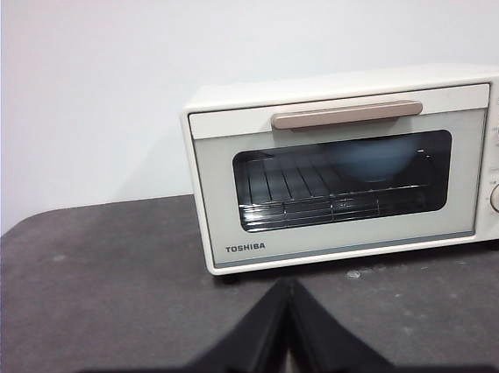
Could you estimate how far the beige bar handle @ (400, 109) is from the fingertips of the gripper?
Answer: 283 mm
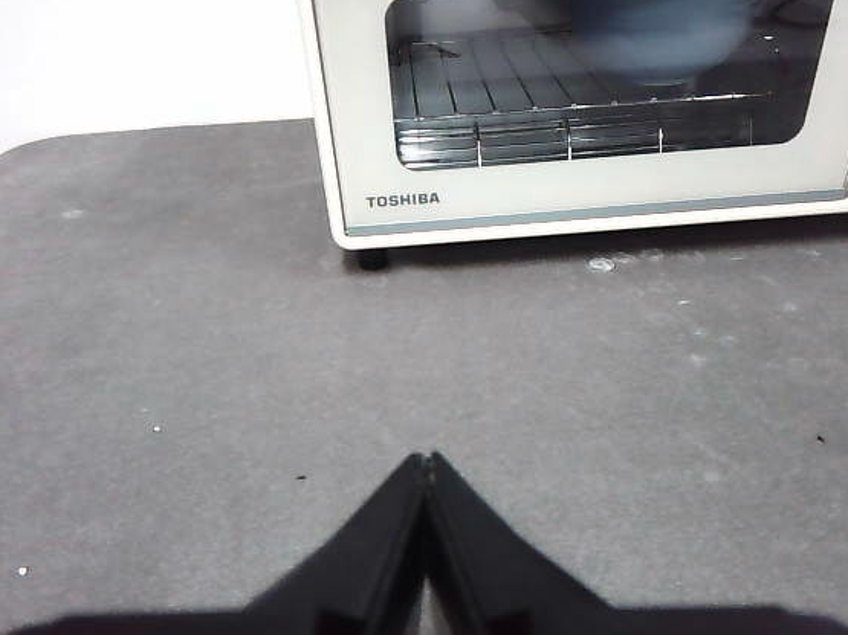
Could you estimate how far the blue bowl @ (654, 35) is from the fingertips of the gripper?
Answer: 315 mm
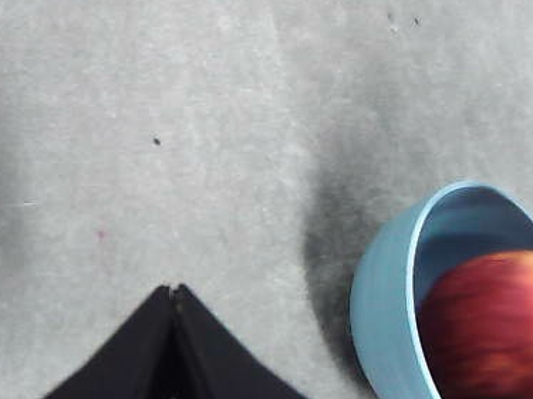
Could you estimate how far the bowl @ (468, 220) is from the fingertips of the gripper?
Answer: 237 mm
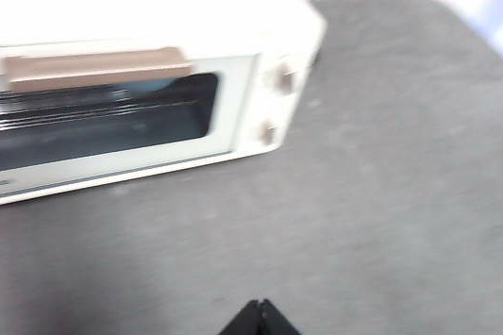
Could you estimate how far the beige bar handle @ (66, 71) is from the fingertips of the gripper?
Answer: 274 mm
